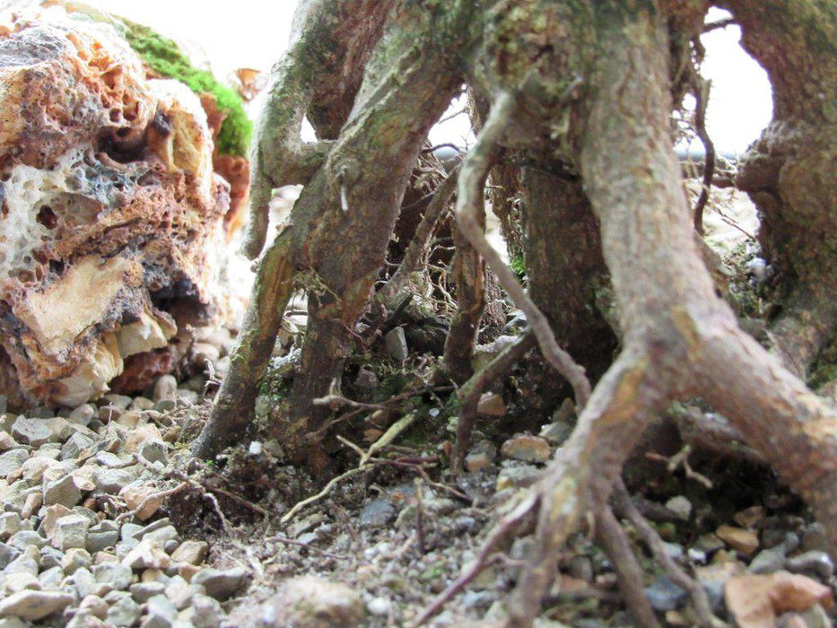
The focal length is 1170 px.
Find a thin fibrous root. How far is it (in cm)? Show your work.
Position in the image: (491, 256)
Opposite edges: (477, 137), (579, 406)
Size in the image = √((579 − 477)² + (406 − 137)²) = 288 px
True size ≈ 4.6 cm
Depth = focal length × true size / size in the image = 1170 × 4.6 / 288 = 18.7 cm
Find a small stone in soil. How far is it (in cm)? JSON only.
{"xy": [527, 449], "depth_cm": 21.7}
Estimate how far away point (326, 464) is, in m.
0.244
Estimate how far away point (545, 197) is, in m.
0.221
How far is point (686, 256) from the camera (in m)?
0.185
